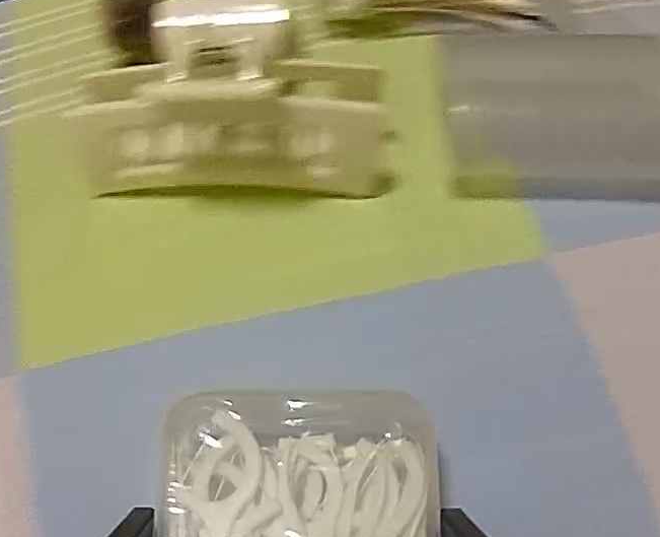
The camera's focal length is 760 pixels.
Input: Where in the image can you see a white hair clip?
Output: <233, 123>
